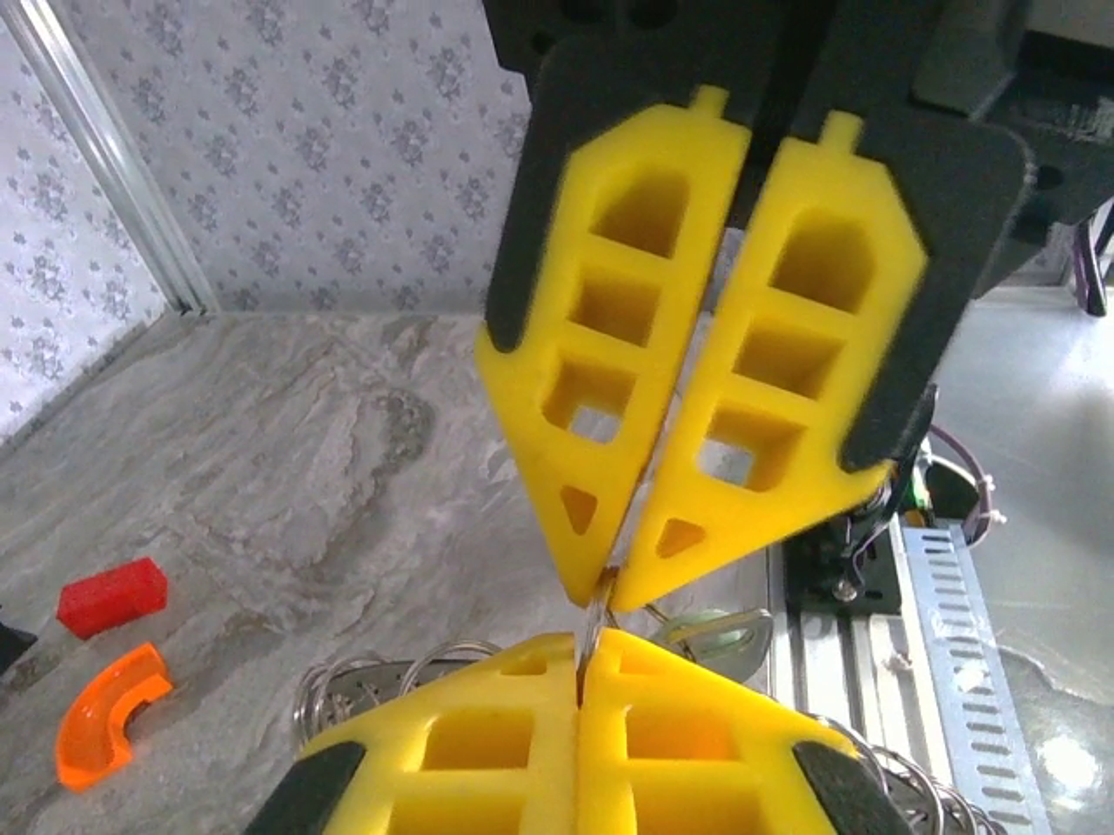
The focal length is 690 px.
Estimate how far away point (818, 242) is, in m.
0.082
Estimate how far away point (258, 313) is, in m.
0.811
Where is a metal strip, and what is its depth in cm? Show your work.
Pixel: (79, 94)
Edge pixels: (90, 166), (132, 141)
Size in pixels = sqrt((132 - 90)^2 + (166 - 141)^2) = 49 px
True size: about 5.4 cm
Depth = focal length * true size / size in pixels = 690 * 5.4 / 49 = 76.0 cm
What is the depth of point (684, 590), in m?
0.455
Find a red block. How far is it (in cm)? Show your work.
Pixel: (110, 599)
Edge pixels: (101, 573), (121, 623)
Size in pixels = sqrt((121 - 101)^2 + (623 - 573)^2) = 54 px
True size: about 3.9 cm
Depth = focal length * true size / size in pixels = 690 * 3.9 / 54 = 49.8 cm
